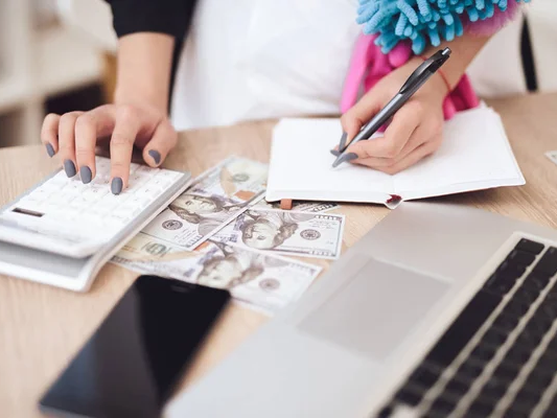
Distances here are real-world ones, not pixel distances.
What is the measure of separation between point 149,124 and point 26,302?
12.2 inches

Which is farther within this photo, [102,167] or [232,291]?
[102,167]

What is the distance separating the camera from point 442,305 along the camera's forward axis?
1.66 feet

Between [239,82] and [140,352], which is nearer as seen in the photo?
[140,352]

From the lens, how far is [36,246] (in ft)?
1.81

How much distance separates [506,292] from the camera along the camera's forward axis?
52cm

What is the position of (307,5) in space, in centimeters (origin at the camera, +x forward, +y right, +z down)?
(89, 4, -29)

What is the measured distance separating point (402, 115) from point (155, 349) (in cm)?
39

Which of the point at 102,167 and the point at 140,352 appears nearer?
the point at 140,352

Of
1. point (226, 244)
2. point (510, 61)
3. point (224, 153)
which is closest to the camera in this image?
point (226, 244)

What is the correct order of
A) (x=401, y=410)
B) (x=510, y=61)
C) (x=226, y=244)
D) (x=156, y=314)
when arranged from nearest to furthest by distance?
(x=401, y=410)
(x=156, y=314)
(x=226, y=244)
(x=510, y=61)

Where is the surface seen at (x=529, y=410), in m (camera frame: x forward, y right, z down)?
(0.41, 0.16, 0.13)

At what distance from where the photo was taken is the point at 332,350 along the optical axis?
0.46m

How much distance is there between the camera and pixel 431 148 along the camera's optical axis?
2.40 ft

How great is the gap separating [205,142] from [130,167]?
0.15m

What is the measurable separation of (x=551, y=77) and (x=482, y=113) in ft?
1.53

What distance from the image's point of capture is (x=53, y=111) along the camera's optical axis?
219cm

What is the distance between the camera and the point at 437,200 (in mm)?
684

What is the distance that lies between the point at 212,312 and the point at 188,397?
10cm

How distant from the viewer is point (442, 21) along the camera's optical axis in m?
0.78

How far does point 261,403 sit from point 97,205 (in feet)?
0.99

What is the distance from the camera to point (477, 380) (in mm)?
428

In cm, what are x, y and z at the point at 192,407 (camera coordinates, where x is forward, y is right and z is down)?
(42, -6, 13)
